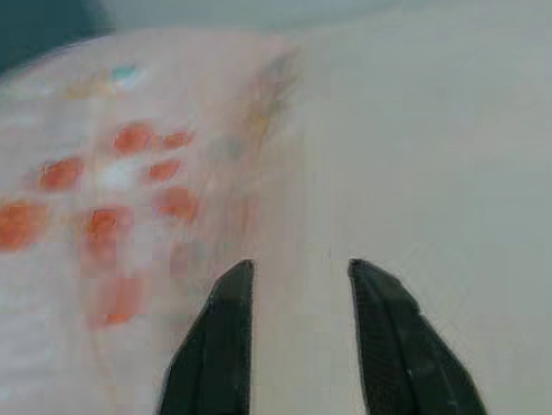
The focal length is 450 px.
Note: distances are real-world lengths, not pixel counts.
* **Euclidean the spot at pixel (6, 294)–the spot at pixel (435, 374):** 20.3 centimeters
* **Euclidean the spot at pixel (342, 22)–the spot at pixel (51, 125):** 61.2 centimeters
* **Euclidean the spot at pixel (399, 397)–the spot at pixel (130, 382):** 15.0 centimeters
